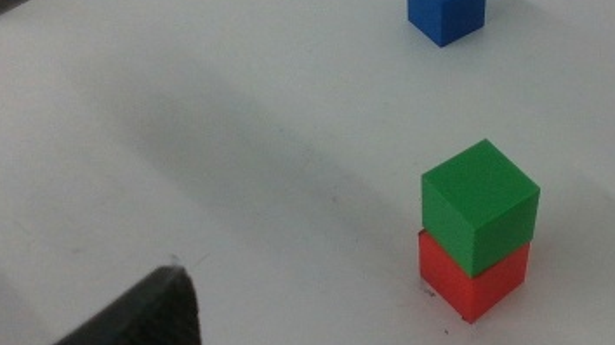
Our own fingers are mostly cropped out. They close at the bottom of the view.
Q: How far away is the red cube from the hand's fingertips?
A: around 37.0 cm
